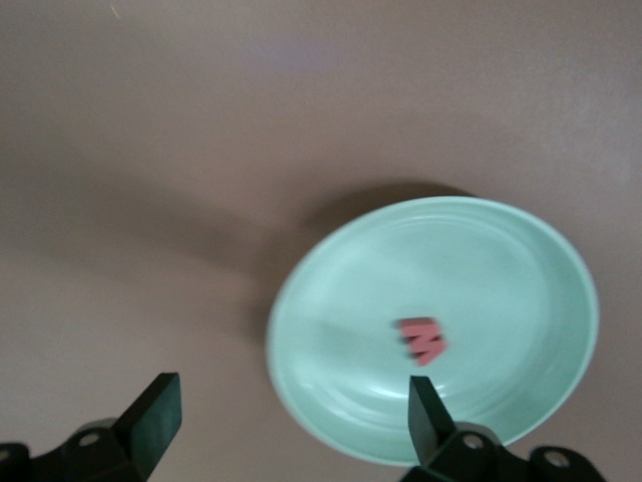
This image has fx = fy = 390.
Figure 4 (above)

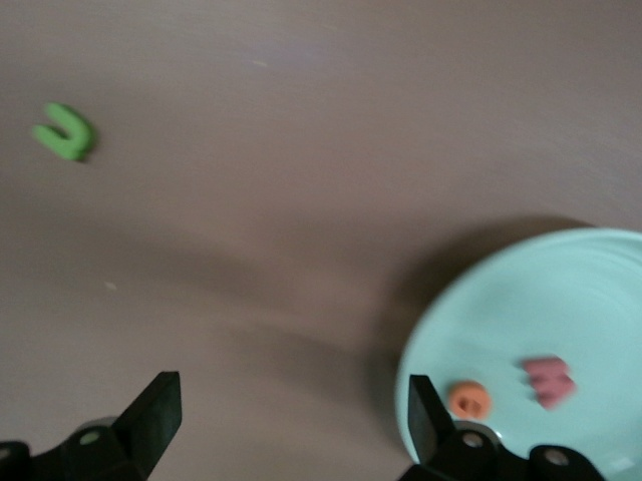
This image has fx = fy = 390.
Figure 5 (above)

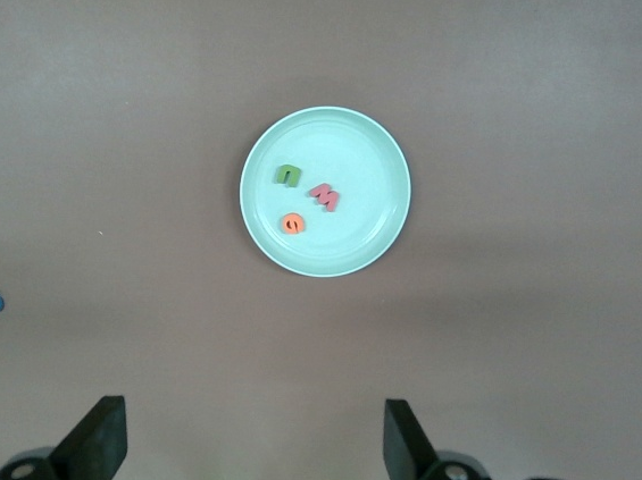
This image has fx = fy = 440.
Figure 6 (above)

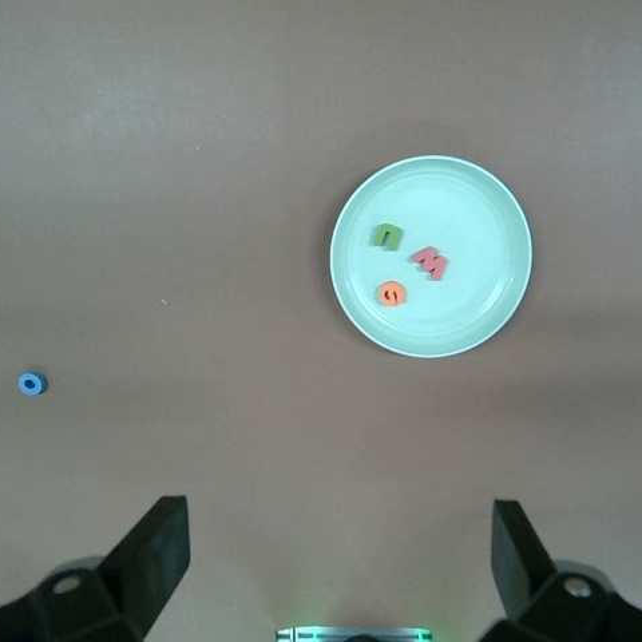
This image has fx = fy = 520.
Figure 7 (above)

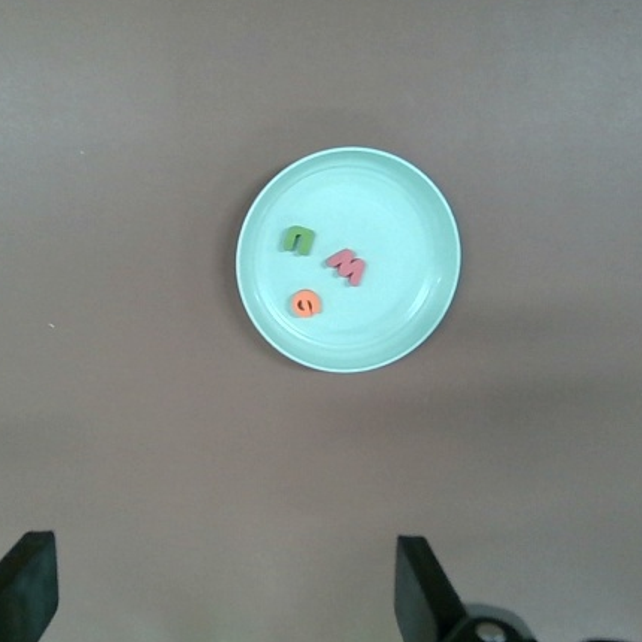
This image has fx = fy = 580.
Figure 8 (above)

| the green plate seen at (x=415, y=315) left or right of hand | right |
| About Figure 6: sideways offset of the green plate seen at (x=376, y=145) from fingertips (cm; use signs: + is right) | 12 |
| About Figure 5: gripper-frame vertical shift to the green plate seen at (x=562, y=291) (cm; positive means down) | -2 |
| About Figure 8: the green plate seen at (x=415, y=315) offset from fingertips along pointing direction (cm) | 37 |
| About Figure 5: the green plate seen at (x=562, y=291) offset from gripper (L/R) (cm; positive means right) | 15 |
